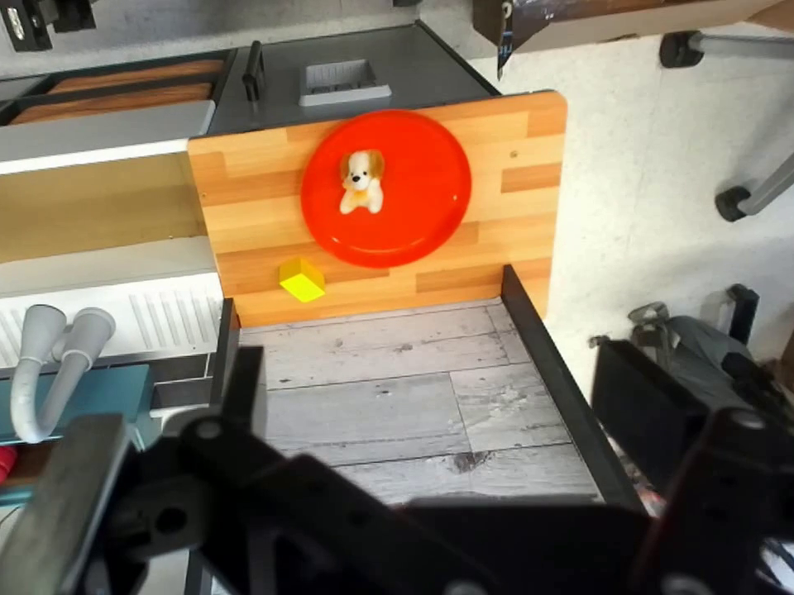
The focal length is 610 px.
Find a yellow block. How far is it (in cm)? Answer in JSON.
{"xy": [301, 280], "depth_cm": 69.8}
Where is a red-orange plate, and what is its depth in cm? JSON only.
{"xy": [425, 183], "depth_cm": 63.7}
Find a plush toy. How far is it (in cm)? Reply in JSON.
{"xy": [362, 183], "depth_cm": 58.7}
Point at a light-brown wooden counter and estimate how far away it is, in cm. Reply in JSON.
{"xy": [528, 168], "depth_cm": 63.3}
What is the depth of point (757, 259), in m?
1.41
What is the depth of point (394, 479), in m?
0.56
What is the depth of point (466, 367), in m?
0.65
